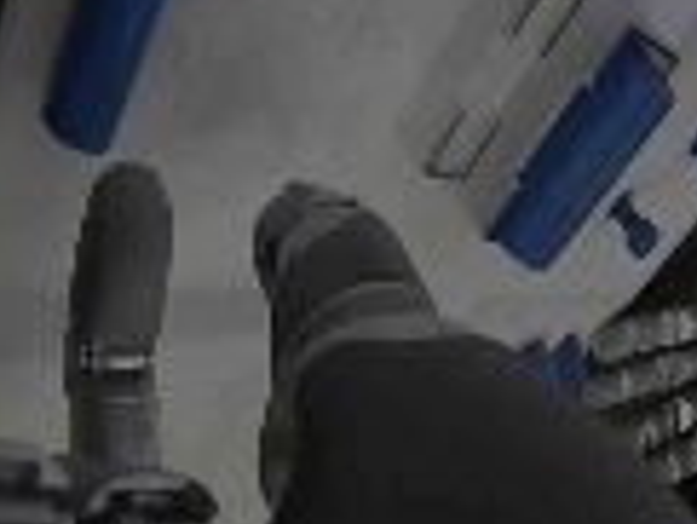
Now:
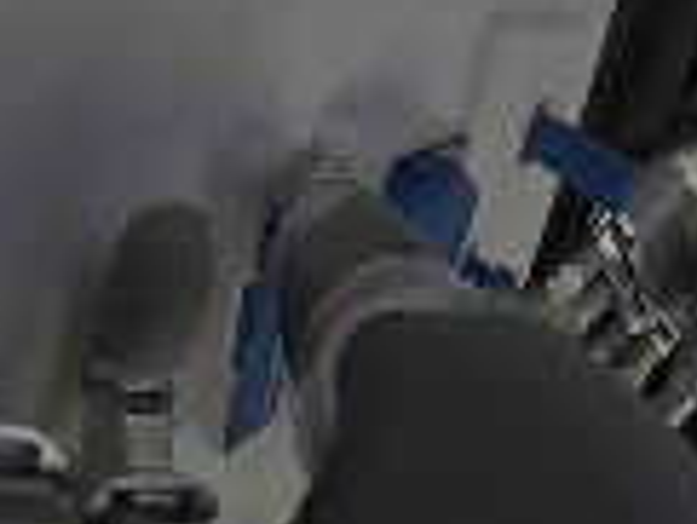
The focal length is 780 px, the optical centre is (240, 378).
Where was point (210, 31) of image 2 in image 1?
out of view
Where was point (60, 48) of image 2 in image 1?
out of view
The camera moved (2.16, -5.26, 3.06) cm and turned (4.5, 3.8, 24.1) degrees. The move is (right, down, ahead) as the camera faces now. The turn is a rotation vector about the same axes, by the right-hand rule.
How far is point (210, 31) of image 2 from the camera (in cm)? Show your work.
In image 1: out of view, so can't triangulate
Depth: about 12.5 cm
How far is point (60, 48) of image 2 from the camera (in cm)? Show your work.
In image 1: out of view, so can't triangulate
Depth: about 10.3 cm
